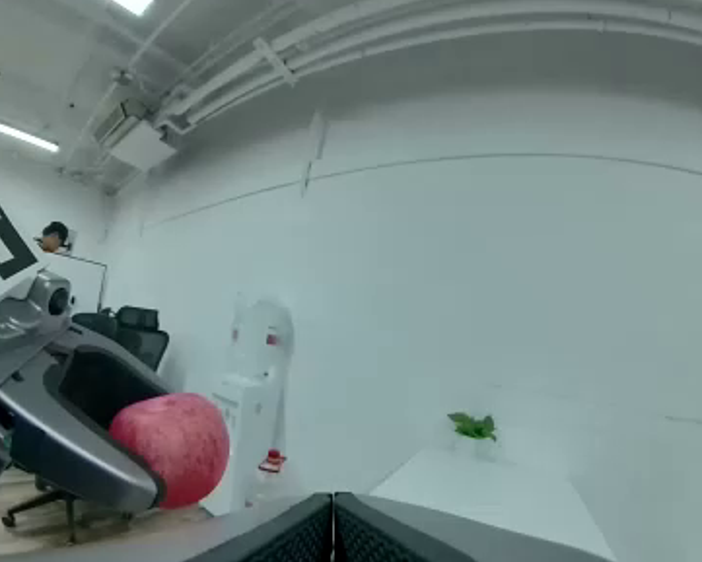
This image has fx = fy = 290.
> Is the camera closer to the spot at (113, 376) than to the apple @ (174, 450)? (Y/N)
N.
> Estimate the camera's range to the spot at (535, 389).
Approximately 0.989 m.
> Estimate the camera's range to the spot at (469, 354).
Approximately 1.153 m.
